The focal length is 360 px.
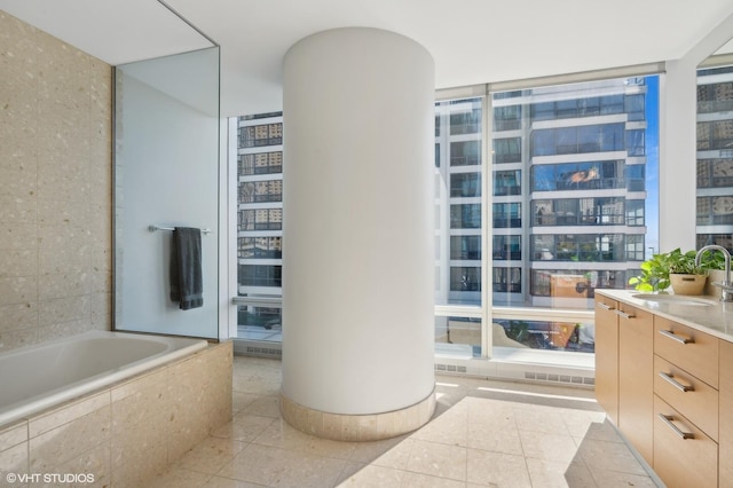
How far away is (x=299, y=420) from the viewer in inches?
86.5

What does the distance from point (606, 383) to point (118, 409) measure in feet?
8.59

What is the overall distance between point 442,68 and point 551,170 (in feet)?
3.93

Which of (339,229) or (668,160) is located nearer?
(339,229)

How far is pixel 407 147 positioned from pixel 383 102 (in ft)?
0.96

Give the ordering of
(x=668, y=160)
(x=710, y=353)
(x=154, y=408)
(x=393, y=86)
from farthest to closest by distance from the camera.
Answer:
(x=668, y=160) > (x=393, y=86) > (x=154, y=408) > (x=710, y=353)

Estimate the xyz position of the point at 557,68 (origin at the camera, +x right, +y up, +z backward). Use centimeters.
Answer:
(141, 130, -263)

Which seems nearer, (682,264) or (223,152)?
(682,264)

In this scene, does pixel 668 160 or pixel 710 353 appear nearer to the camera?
pixel 710 353

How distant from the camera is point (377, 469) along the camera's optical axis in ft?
5.99

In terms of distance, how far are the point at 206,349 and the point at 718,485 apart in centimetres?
236

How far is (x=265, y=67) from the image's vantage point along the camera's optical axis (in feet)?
8.54

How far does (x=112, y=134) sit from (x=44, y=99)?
46 cm

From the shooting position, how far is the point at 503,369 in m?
2.95

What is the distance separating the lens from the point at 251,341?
3639 millimetres

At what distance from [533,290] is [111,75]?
12.0 feet

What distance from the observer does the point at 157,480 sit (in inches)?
68.1

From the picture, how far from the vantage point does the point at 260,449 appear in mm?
1991

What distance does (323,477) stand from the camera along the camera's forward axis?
176 cm

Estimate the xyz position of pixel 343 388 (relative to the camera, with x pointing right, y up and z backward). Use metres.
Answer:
(-0.14, -0.85, -2.10)

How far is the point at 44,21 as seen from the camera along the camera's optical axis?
6.86 ft

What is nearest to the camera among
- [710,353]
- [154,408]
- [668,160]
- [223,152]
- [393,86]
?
[710,353]

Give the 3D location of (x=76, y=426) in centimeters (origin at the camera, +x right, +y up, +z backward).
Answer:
(-117, -74, -143)
